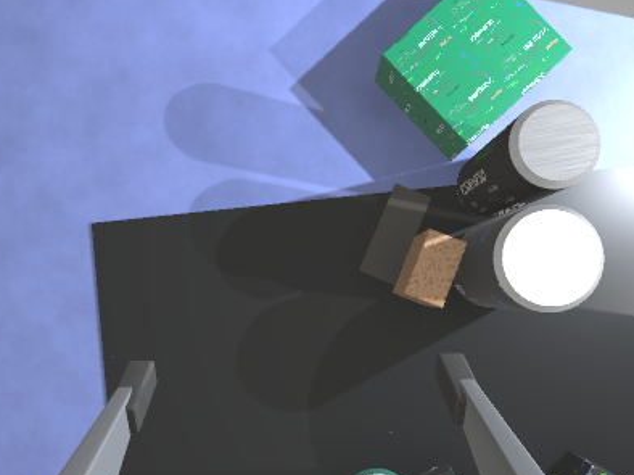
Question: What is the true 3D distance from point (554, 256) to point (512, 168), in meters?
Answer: 0.059

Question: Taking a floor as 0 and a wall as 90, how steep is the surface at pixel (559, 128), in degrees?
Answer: 0

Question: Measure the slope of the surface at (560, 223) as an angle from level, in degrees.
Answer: 0

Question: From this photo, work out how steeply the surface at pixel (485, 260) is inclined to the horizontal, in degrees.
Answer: 90

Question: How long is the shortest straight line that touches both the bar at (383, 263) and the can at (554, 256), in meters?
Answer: 0.033

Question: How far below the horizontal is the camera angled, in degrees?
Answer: 84

